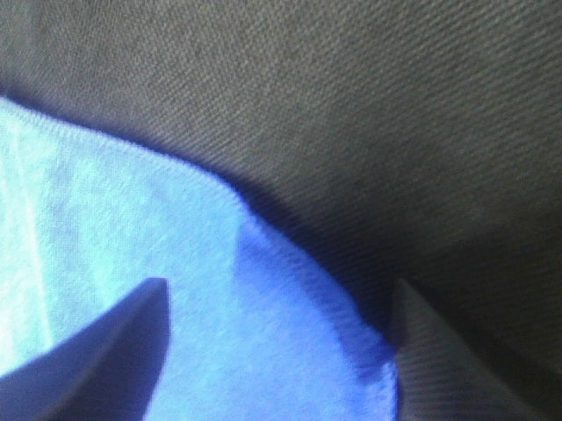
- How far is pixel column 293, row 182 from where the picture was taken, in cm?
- 11.9 cm
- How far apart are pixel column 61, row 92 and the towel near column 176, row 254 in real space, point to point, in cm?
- 6.5 cm
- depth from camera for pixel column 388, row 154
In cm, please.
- 10.9 cm
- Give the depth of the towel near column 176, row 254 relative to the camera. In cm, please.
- 14.3 cm
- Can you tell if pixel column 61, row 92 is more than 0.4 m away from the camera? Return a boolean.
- false
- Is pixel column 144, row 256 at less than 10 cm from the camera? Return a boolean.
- false
